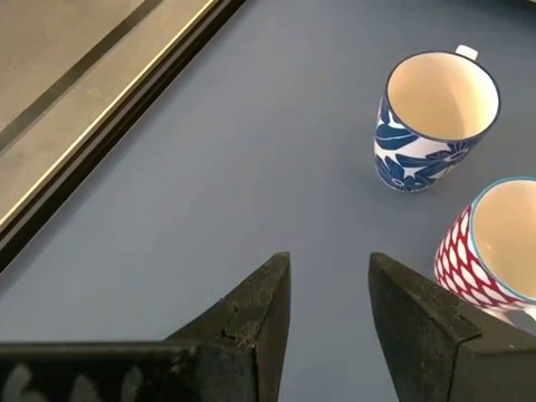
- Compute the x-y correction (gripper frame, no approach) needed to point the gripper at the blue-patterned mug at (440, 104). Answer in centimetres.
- Right by 10.7 cm / up by 3.1 cm
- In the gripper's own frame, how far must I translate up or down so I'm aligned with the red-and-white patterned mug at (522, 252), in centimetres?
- Down by 7.7 cm
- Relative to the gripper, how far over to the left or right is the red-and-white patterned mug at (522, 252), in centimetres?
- Right by 16.5 cm
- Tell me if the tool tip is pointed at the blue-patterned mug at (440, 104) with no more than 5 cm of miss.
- No
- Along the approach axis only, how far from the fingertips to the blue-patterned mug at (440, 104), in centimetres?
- About 21.1 cm
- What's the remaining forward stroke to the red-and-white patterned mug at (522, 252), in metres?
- About 0.155 m
